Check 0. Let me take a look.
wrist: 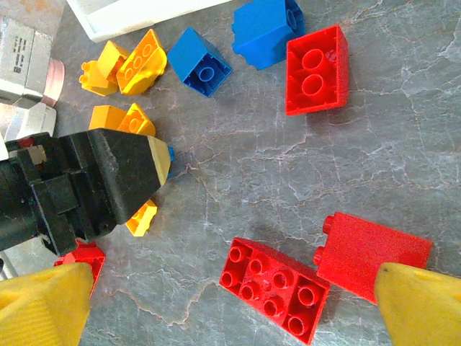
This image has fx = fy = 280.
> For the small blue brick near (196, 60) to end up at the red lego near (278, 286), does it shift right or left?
right
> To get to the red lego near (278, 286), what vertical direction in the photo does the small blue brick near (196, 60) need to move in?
down
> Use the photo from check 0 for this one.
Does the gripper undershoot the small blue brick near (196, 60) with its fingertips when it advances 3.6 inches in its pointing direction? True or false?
true
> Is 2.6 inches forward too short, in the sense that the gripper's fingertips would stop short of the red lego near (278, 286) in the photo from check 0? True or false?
false
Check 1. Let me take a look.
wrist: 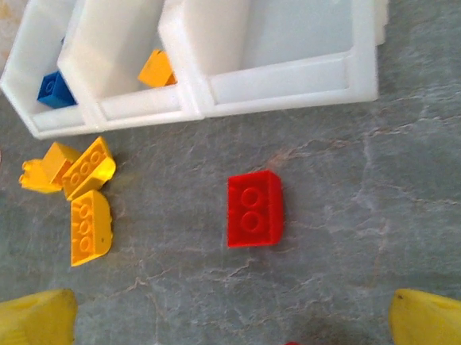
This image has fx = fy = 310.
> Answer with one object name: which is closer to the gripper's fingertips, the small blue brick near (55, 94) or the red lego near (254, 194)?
the red lego
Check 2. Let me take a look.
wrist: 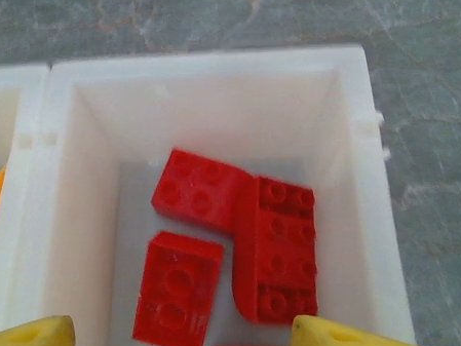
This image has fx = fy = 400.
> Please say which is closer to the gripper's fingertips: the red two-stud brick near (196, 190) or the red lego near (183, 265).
the red lego
